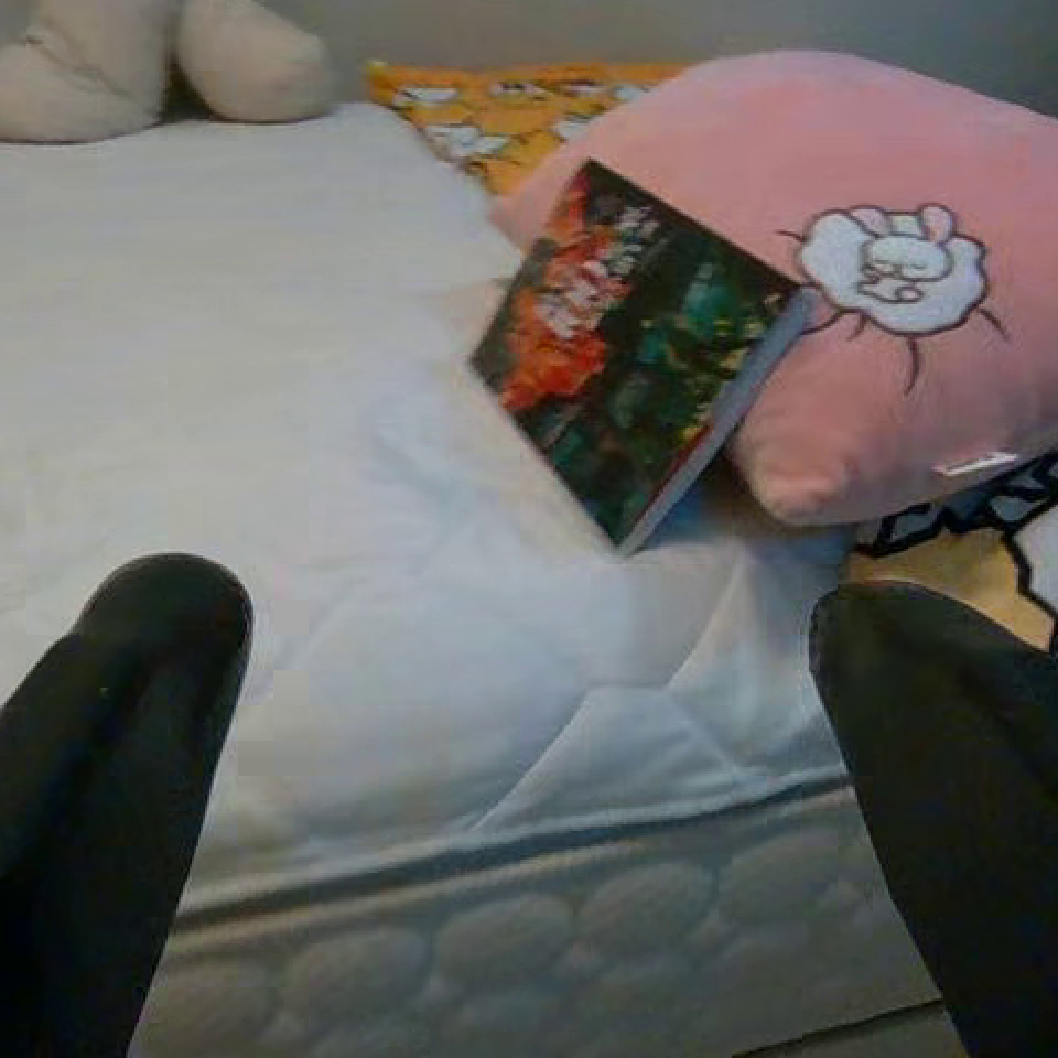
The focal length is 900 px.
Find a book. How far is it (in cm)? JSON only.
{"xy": [629, 351], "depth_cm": 44.1}
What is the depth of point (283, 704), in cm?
36.7
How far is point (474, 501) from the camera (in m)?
0.459
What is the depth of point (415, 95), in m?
1.268
